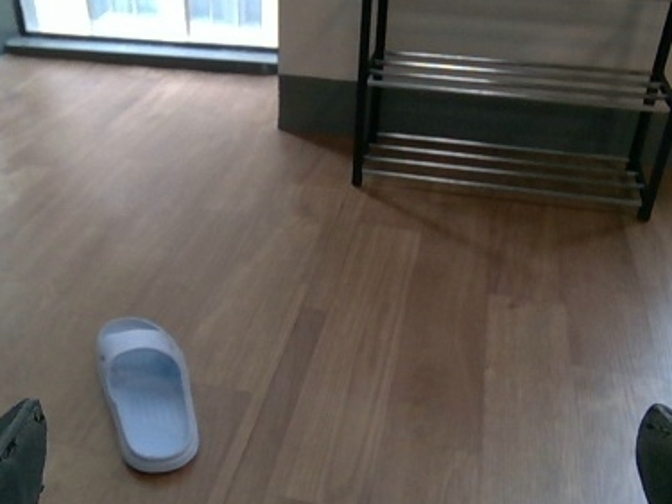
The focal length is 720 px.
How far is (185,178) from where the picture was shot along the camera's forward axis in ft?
4.257

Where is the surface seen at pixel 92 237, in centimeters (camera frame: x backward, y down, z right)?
(-110.7, -2.3, -38.7)

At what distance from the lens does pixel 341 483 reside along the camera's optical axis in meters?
0.732

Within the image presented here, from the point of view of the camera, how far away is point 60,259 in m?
1.047

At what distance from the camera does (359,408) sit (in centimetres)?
82.3

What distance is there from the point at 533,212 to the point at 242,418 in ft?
2.263

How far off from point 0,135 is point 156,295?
26.90 inches

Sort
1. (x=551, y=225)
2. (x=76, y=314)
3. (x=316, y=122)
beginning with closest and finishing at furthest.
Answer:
(x=76, y=314) → (x=551, y=225) → (x=316, y=122)

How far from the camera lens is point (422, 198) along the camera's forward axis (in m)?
1.285

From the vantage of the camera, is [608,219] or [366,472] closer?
[366,472]

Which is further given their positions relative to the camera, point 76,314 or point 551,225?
point 551,225

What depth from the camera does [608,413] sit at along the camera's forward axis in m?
0.837

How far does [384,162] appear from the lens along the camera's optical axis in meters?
1.412

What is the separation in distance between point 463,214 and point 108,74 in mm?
1035

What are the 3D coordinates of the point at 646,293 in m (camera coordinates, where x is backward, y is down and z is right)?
(-1.063, 0.060, 0.447)

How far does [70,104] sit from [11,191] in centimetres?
42.9

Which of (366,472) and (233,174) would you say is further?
(233,174)

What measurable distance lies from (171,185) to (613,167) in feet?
2.828

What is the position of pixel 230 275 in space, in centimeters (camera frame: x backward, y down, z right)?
(-104.1, 3.4, -15.6)

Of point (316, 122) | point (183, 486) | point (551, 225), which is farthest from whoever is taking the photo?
point (316, 122)

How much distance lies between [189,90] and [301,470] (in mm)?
1187

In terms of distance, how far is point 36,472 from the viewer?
9.2 cm

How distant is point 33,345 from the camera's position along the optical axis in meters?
0.883
